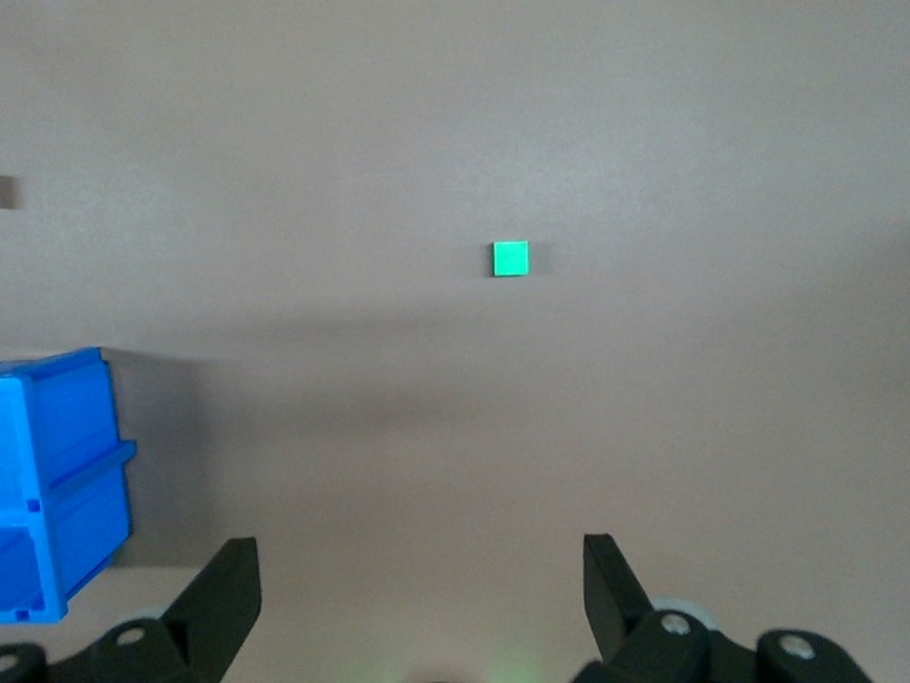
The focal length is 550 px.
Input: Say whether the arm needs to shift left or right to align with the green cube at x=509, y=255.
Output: Right.
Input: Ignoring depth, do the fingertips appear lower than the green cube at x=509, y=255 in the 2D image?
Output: Yes.
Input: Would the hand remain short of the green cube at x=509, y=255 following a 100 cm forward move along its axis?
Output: No.
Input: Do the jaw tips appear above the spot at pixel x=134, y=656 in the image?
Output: Yes.
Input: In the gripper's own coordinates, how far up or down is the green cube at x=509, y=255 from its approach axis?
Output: Up by 10.4 cm.
